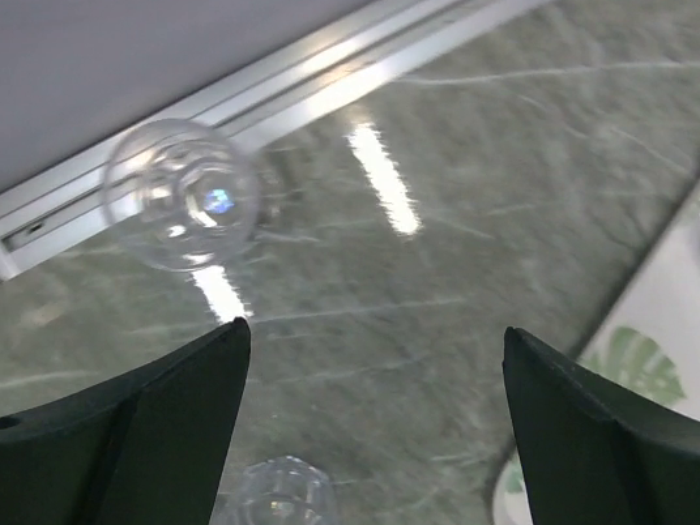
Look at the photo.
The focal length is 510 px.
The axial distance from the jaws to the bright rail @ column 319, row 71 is 0.198 metres.
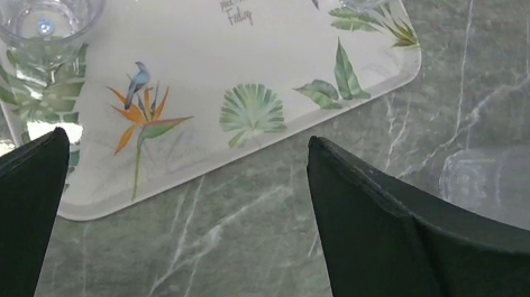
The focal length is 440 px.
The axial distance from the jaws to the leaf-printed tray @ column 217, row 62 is 0.209 metres.
